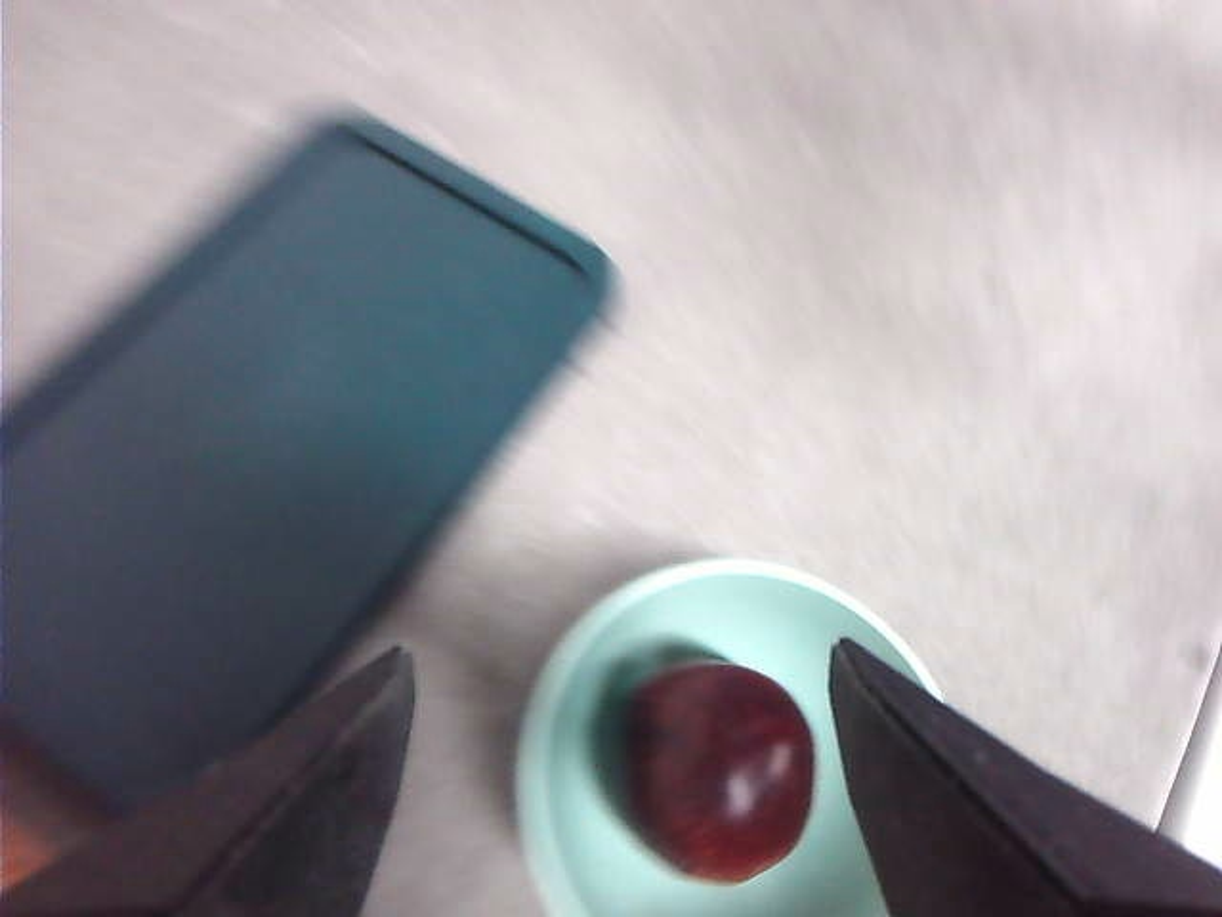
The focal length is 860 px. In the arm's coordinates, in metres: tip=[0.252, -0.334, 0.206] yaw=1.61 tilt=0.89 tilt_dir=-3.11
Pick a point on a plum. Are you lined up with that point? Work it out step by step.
Plum: at (724, 768)
Going straight down, the gripper lands at: (630, 820)
Offset right in the picture ≈ 0.024 m
Offset up in the picture ≈ 0.009 m
Picture right, in the arm's axes = (cos(yaw), sin(yaw)) = (cos(1.61), sin(1.61)) = (-0.039, 0.999)
Picture up, in the arm's axes = (-sin(yaw), cos(yaw)) = (-0.999, -0.039)
Move = offset right × picture right + offset up × picture up = 0.024 × (-0.039, 0.999) + 0.009 × (-0.999, -0.039) = (-0.010, 0.024) m
Goal = tip + move = (0.252, -0.334) + (-0.010, 0.024) = (0.242, -0.310) m
Distance to move = √((-0.010)² + 0.024²) = 0.026 m
Lined up (within 0.02 m)? 0.026 ≥ 0.02, so no
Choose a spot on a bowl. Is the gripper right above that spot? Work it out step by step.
Bowl: at (566, 765)
Going straight down, the gripper lands at: (630, 820)
Offset right in the picture ≈ -0.020 m
Offset up in the picture ≈ 0.019 m
Picture right, in the arm's axes = (cos(yaw), sin(yaw)) = (cos(1.61), sin(1.61)) = (-0.039, 0.999)
Picture up, in the arm's axes = (-sin(yaw), cos(yaw)) = (-0.999, -0.039)
Move = offset right × picture right + offset up × picture up = -0.020 × (-0.039, 0.999) + 0.019 × (-0.999, -0.039) = (-0.018, -0.021) m
Goal = tip + move = (0.252, -0.334) + (-0.018, -0.021) = (0.234, -0.355) m
Distance to move = √((-0.018)² + (-0.021)²) = 0.028 m
Lined up (within 0.02 m)? 0.028 ≥ 0.02, so no
